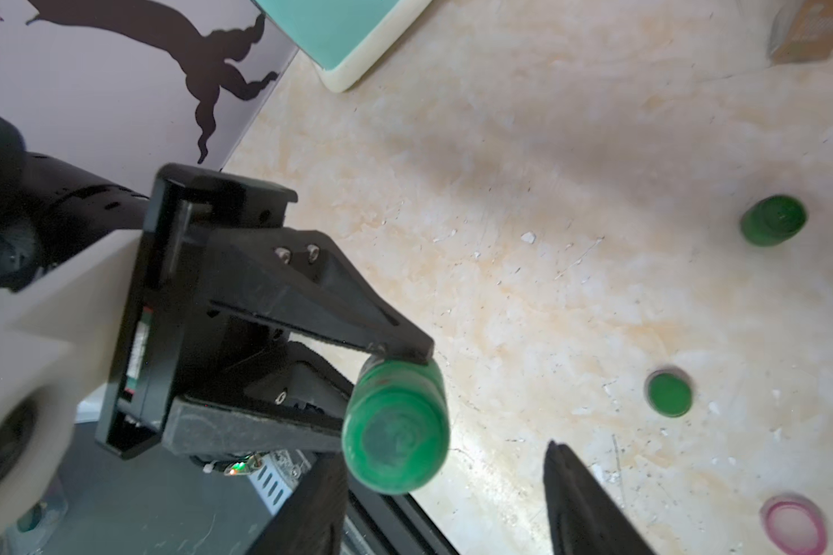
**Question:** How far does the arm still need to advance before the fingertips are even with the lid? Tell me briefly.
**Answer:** Looks like 0.7 inches.

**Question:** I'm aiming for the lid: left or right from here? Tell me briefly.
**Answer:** Left, I think.

